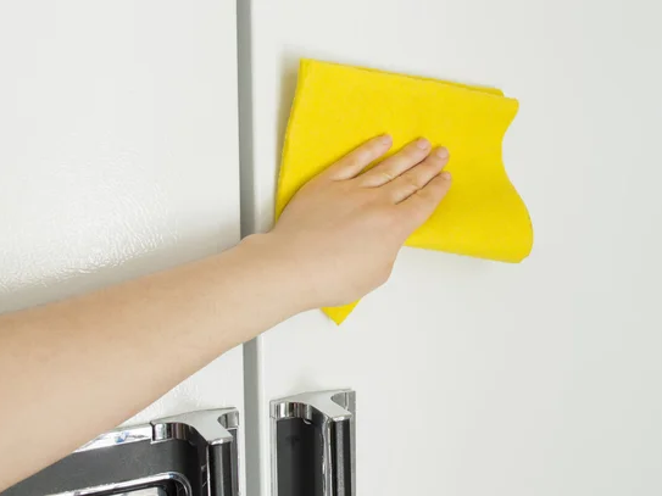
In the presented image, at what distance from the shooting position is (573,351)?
66cm

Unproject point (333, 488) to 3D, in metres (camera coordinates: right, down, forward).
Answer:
(0.00, 0.16, 0.52)

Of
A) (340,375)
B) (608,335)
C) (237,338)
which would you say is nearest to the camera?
(237,338)

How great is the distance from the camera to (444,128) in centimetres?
58

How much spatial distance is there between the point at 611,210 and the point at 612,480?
0.80ft

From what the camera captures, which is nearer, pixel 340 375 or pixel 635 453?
pixel 340 375

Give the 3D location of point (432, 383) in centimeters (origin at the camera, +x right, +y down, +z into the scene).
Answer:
(8, 10, 59)

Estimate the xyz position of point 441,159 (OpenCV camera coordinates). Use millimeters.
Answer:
(82, -66, 569)

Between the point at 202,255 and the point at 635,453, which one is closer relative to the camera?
the point at 202,255

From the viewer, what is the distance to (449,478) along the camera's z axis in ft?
1.97

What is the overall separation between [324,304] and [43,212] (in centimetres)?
18

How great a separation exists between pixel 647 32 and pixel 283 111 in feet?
1.23

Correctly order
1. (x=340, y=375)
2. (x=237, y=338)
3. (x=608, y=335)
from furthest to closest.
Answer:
(x=608, y=335)
(x=340, y=375)
(x=237, y=338)

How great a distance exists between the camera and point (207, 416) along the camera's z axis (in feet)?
1.62

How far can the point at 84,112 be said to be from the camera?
453 mm

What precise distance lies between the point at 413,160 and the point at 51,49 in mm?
256

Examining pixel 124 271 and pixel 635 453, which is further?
pixel 635 453

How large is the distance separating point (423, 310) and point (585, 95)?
24 centimetres

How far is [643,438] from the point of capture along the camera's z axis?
0.71 meters

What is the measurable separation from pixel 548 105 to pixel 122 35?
354 millimetres

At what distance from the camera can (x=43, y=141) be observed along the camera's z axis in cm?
44

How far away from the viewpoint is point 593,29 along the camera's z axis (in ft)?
2.18

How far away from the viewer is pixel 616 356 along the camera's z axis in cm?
69
